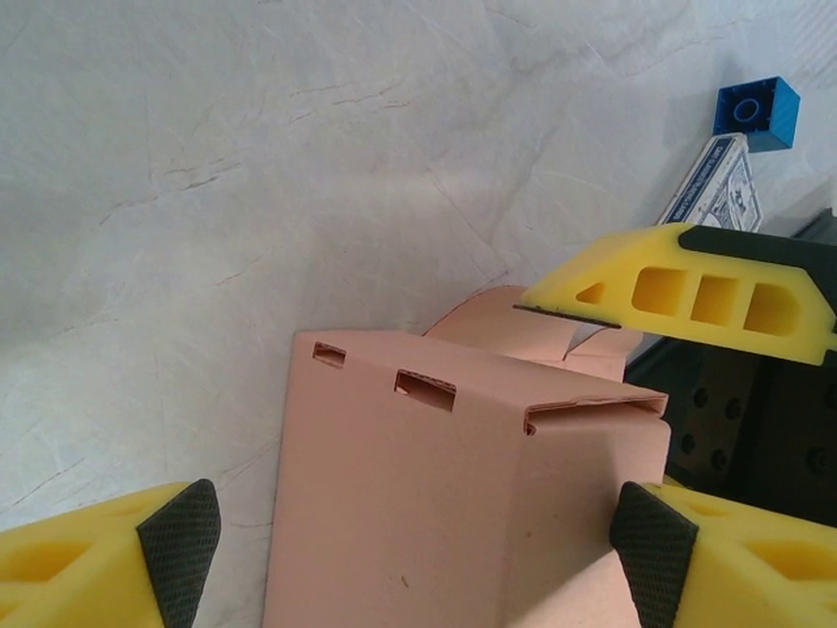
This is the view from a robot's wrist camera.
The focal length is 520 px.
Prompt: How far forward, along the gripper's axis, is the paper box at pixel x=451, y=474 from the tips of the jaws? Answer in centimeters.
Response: 0.6cm.

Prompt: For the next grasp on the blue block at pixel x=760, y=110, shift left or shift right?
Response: I'm going with right.

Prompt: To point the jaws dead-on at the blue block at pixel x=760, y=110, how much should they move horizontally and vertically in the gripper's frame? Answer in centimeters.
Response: It's 20.4cm to the right and 5.0cm up.

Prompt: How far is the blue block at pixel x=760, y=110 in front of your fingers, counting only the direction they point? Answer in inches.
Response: 9.9in more.

